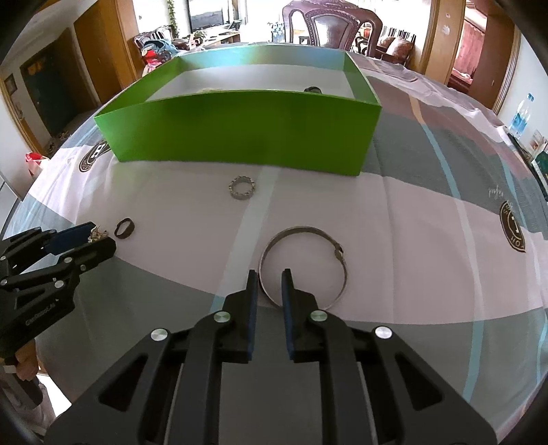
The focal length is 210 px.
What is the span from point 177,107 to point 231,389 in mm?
205

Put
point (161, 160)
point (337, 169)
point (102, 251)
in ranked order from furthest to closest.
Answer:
1. point (161, 160)
2. point (337, 169)
3. point (102, 251)

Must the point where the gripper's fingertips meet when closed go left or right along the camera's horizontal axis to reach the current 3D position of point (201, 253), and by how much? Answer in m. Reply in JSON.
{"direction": "left", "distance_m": 0.050}

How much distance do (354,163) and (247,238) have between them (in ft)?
0.351

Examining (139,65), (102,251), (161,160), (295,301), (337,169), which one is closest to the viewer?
(295,301)

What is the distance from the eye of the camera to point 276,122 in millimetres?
144

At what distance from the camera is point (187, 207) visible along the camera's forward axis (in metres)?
0.166

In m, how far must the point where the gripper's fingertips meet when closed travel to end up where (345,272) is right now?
0.049

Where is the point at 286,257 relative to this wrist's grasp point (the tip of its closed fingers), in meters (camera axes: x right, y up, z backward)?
(0.009, 0.013, -0.012)

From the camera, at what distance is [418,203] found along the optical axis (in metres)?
0.162

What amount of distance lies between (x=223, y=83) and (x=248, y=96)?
22.8 centimetres

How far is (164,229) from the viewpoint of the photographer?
15.5cm

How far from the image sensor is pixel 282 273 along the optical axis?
11.9cm

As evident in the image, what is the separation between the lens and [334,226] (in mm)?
153

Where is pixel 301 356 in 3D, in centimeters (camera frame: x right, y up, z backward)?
(1.1, -4.8, -6.4)

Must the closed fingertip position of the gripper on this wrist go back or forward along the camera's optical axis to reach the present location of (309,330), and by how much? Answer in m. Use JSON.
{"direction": "back", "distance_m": 0.057}

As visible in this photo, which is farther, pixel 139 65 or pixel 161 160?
pixel 139 65

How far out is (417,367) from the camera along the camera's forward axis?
4.4cm

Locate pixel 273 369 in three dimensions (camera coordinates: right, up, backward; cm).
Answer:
(0.2, -8.7, -10.3)

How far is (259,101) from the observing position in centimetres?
13.1

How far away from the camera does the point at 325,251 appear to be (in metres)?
0.143

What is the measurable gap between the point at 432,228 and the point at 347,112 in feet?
0.408

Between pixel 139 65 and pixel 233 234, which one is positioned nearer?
pixel 233 234

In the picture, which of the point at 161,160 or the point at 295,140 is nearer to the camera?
the point at 295,140

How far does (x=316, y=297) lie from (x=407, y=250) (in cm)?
8.3

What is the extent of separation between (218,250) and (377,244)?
11.7 centimetres

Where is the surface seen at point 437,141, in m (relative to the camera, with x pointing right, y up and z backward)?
(0.242, 0.118, -0.219)
